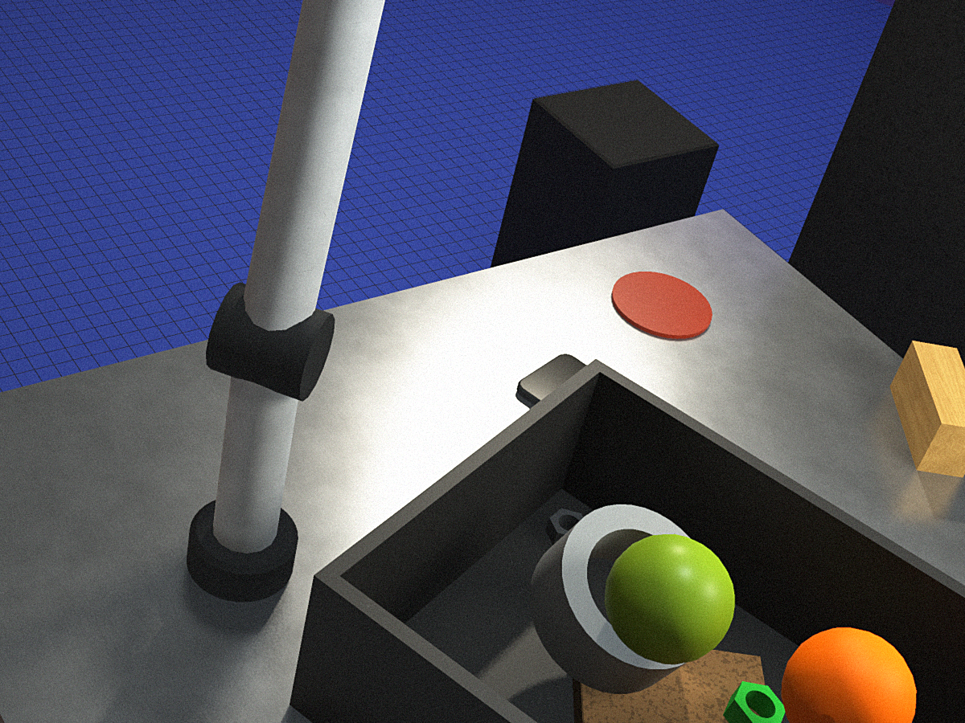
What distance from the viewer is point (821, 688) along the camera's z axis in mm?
825

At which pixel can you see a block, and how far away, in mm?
(933, 407), 1194 mm

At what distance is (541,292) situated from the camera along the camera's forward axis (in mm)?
1295

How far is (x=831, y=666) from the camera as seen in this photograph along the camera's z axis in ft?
2.71

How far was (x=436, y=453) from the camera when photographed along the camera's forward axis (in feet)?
3.63

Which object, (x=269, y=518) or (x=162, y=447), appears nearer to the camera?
(x=269, y=518)

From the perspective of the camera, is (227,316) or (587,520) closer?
(227,316)

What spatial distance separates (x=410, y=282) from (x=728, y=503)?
167.6 centimetres

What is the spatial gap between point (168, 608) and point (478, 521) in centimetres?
21.0

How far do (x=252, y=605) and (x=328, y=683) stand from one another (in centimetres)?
11.3

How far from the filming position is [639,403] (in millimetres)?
1016

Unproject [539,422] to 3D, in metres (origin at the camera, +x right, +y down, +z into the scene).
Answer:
(0.039, 0.041, 0.978)

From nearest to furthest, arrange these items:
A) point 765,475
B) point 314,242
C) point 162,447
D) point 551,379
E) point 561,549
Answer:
1. point 314,242
2. point 561,549
3. point 765,475
4. point 162,447
5. point 551,379

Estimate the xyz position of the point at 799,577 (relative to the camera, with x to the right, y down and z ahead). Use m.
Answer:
(0.217, 0.148, 0.996)

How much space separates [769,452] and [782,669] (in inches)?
9.09

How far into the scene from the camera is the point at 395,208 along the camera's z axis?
2.81m

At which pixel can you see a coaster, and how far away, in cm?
[661, 304], 130.9 cm

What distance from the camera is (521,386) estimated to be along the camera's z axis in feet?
3.85

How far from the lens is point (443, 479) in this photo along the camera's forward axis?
0.91m
